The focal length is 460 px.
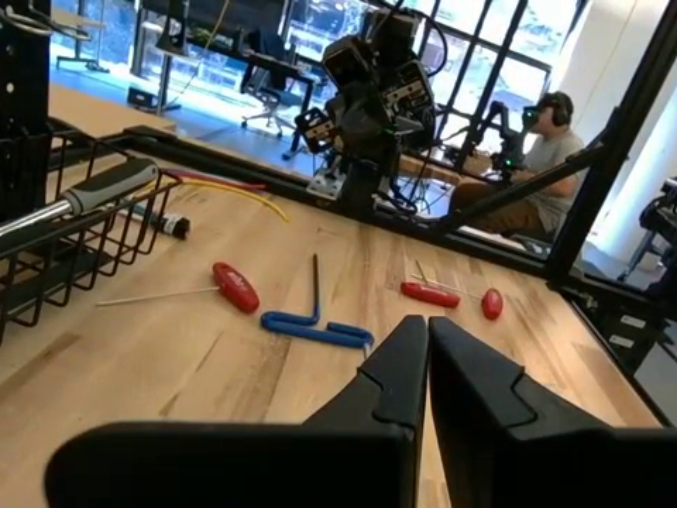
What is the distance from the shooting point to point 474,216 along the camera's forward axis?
835mm

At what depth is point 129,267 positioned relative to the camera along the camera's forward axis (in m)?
0.477

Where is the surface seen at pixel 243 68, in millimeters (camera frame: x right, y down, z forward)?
(-850, -1682, 4262)

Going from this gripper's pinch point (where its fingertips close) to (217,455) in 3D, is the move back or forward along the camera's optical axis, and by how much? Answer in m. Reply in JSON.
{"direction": "back", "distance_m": 0.071}

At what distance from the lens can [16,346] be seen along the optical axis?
1.123ft

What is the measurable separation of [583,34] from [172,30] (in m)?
3.539

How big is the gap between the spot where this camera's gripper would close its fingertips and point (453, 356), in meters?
0.027

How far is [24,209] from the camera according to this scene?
0.436 m

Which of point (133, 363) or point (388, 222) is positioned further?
point (388, 222)

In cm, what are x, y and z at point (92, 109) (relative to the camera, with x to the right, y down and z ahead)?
(-51.6, -30.5, 102.0)

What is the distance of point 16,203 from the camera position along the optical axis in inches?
16.76

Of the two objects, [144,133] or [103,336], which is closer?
[103,336]

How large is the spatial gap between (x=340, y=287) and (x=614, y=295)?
0.619 meters

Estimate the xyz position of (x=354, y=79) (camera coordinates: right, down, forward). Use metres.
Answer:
(0.022, -0.221, 0.584)

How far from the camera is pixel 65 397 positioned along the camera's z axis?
0.311 m

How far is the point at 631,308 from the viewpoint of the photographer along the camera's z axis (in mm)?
866

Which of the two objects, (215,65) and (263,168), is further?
(215,65)

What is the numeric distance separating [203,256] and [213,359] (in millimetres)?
181

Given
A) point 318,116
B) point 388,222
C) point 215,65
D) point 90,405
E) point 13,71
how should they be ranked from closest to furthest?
point 90,405
point 13,71
point 318,116
point 388,222
point 215,65

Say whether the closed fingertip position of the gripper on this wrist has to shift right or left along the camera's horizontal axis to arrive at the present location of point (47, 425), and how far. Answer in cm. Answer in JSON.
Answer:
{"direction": "left", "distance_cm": 19.5}

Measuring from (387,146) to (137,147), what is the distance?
444 millimetres

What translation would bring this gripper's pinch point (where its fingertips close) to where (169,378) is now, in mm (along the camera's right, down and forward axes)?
(-147, 73, 248)

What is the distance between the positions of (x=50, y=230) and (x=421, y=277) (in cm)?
46.3

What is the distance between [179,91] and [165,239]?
170.51 inches

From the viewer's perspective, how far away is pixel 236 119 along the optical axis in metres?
4.415

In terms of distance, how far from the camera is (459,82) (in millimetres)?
3746

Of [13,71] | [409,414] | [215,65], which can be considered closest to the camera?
[409,414]
